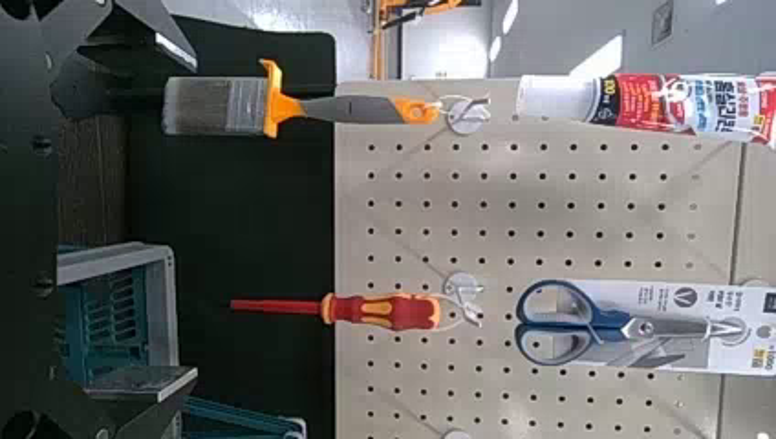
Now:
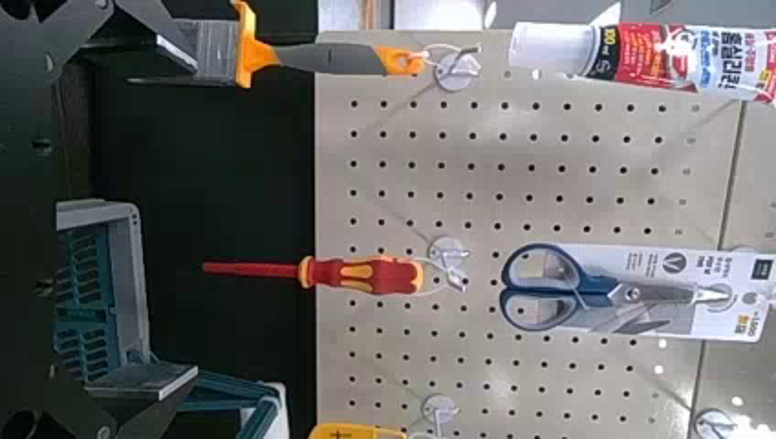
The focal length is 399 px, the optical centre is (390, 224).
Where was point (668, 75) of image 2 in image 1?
[667, 120]
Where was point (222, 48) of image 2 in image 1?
[251, 102]
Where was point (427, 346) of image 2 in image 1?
[444, 381]
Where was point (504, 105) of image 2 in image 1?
[513, 146]
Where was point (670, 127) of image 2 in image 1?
[674, 164]
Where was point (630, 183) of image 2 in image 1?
[638, 219]
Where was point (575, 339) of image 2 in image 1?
[592, 373]
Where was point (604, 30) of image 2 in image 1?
[604, 81]
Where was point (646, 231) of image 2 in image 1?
[657, 265]
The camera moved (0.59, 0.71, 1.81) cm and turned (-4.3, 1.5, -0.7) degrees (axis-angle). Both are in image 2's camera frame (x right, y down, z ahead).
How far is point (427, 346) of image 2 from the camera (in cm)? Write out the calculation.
Match in image 1: (444, 381)
Lens distortion: small
With the camera's turn undone = (444, 381) rotated by (4.3, -1.5, 0.7) degrees = (430, 347)
Parallax in x = 430 − 427 = 3 px, too small to triangulate
Depth by eye ≈ 42.0 cm
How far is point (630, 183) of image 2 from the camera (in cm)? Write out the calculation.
Match in image 1: (638, 219)
Lens distortion: small
With the camera's turn undone = (638, 219) rotated by (4.3, -1.5, 0.7) degrees = (625, 192)
Parallax in y = 192 − 183 = 9 px, too small to triangulate
Depth by eye ≈ 37.8 cm
